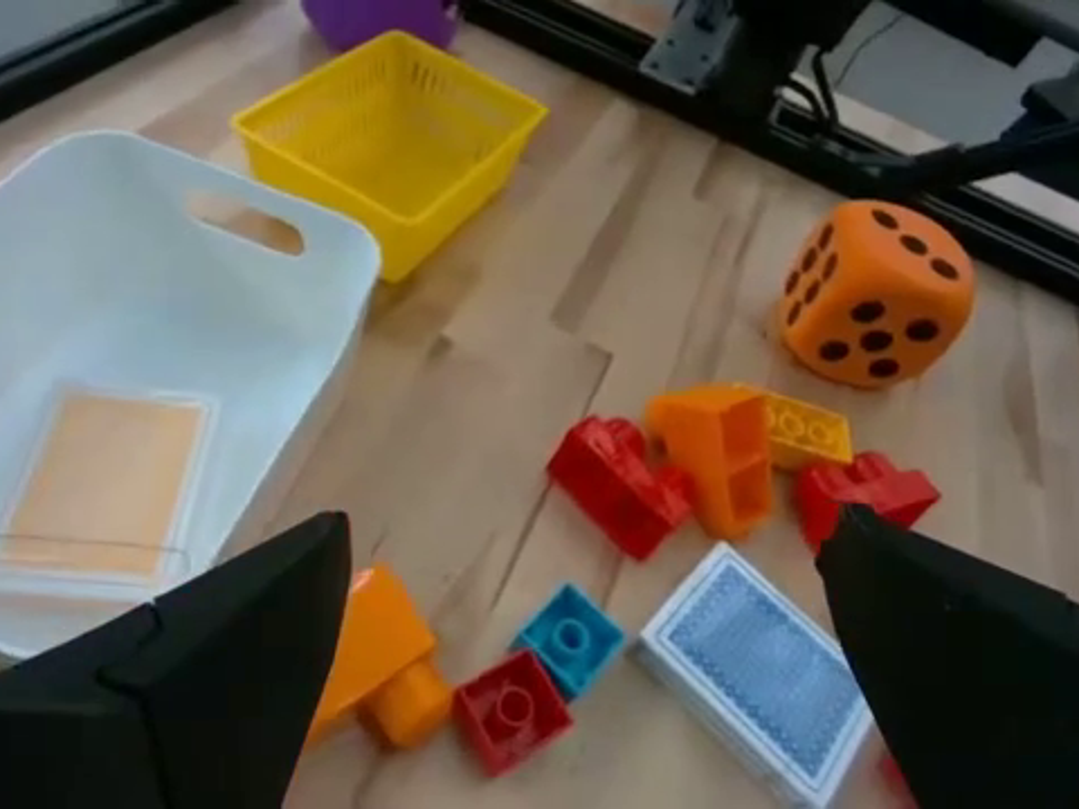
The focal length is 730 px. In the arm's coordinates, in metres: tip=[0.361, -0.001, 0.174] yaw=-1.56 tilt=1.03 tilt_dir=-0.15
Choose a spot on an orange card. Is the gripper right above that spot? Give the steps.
Orange card: pixel (100, 486)
Where the gripper would land: (417, 784)
Error right in the image ≈ -0.129 m
Error up in the image ≈ 0.089 m
Image right, in the arm's axes = (cos(yaw), sin(yaw)) = (cos(-1.56), sin(-1.56)) = (0.011, -1.000)
Image up, in the arm's axes = (-sin(yaw), cos(yaw)) = (1.000, 0.011)
Move = error right × image right + error up × image up = -0.129 × (0.011, -1.000) + 0.089 × (1.000, 0.011) = (0.088, 0.130) m
Goal = tip + move = (0.361, -0.001) + (0.088, 0.130) = (0.449, 0.129) m
Distance to move = √(0.088² + 0.130²) = 0.157 m
Lined up (within 0.02 m)? 0.157 ≥ 0.02, so no
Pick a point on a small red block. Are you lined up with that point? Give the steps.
Small red block: pixel (513, 708)
Where the gripper would land: (417, 784)
Error right in the image ≈ 0.031 m
Error up in the image ≈ 0.024 m
Image right, in the arm's axes = (cos(yaw), sin(yaw)) = (cos(-1.56), sin(-1.56)) = (0.011, -1.000)
Image up, in the arm's axes = (-sin(yaw), cos(yaw)) = (1.000, 0.011)
Move = error right × image right + error up × image up = 0.031 × (0.011, -1.000) + 0.024 × (1.000, 0.011) = (0.024, -0.031) m
Goal = tip + move = (0.361, -0.001) + (0.024, -0.031) = (0.385, -0.032) m
Distance to move = √(0.024² + (-0.031)²) = 0.039 m
Lined up (within 0.02 m)? 0.039 ≥ 0.02, so no
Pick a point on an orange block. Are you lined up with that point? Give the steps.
Orange block: pixel (376, 652)
Where the gripper would land: (417, 784)
Error right in the image ≈ -0.022 m
Error up in the image ≈ 0.035 m
Image right, in the arm's axes = (cos(yaw), sin(yaw)) = (cos(-1.56), sin(-1.56)) = (0.011, -1.000)
Image up, in the arm's axes = (-sin(yaw), cos(yaw)) = (1.000, 0.011)
Move = error right × image right + error up × image up = -0.022 × (0.011, -1.000) + 0.035 × (1.000, 0.011) = (0.035, 0.022) m
Goal = tip + move = (0.361, -0.001) + (0.035, 0.022) = (0.396, 0.021) m
Distance to move = √(0.035² + 0.022²) = 0.041 m
Lined up (within 0.02 m)? 0.041 ≥ 0.02, so no
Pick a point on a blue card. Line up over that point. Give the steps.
Blue card: pixel (763, 661)
Where the gripper would land: (417, 784)
Error right in the image ≈ 0.135 m
Error up in the image ≈ 0.049 m
Image right, in the arm's axes = (cos(yaw), sin(yaw)) = (cos(-1.56), sin(-1.56)) = (0.011, -1.000)
Image up, in the arm's axes = (-sin(yaw), cos(yaw)) = (1.000, 0.011)
Move = error right × image right + error up × image up = 0.135 × (0.011, -1.000) + 0.049 × (1.000, 0.011) = (0.050, -0.134) m
Goal = tip + move = (0.361, -0.001) + (0.050, -0.134) = (0.411, -0.135) m
Distance to move = √(0.050² + (-0.134)²) = 0.143 m
Lined up before moving (within 0.02 m)? 0.143 ≥ 0.02, so no
